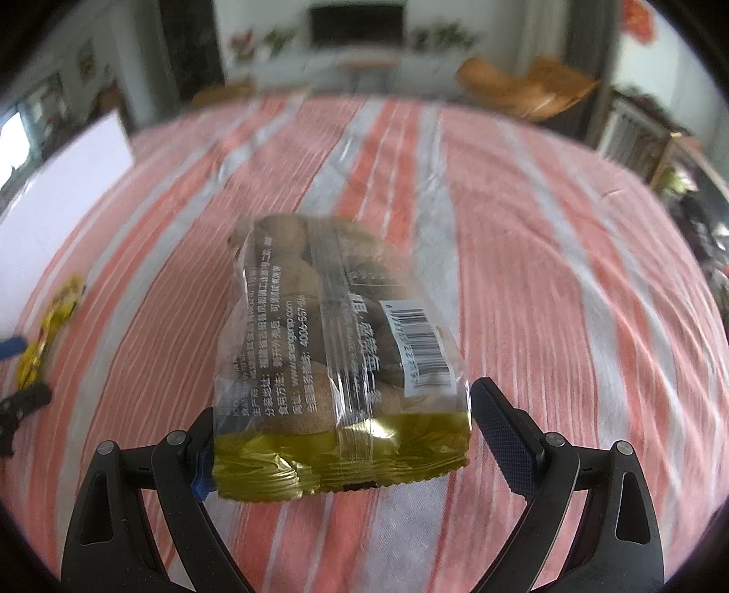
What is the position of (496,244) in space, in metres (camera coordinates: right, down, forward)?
(0.088, -0.038, 0.166)

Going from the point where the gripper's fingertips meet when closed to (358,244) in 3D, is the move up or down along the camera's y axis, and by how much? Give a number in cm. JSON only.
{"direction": "up", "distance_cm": 5.7}

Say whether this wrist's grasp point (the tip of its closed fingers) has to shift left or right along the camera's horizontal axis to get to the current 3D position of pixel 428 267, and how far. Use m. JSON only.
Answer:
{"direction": "right", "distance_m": 0.036}

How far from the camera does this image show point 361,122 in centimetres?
28.2

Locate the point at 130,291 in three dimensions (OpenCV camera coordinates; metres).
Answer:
(-0.167, -0.008, 0.153)

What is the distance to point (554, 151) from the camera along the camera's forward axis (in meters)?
0.28

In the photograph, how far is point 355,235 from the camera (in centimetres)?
10.5

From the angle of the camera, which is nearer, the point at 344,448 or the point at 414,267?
the point at 344,448

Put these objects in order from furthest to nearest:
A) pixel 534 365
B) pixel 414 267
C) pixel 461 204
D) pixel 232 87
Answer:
pixel 232 87 → pixel 461 204 → pixel 414 267 → pixel 534 365

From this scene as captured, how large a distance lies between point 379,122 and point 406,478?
0.34 meters

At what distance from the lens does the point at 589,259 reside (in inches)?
6.32

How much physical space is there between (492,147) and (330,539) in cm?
35.4

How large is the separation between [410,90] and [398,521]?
8.862 ft

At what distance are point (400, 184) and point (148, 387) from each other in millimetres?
217

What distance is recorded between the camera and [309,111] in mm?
315

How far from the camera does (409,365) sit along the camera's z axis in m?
0.07

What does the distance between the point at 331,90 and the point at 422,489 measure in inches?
111.18

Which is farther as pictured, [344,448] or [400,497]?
[400,497]

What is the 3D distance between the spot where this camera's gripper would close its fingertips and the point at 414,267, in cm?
6.8

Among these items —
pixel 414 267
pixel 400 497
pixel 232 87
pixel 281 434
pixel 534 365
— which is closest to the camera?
pixel 281 434

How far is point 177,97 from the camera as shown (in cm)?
213.0

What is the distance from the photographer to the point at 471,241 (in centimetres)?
16.7

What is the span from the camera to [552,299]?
5.56 inches

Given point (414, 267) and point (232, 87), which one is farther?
point (232, 87)

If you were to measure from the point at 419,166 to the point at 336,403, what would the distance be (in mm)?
218

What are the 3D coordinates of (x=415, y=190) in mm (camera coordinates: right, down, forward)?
(40, -84, 198)

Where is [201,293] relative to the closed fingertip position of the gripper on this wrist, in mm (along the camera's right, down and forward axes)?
(-97, -42, 20)
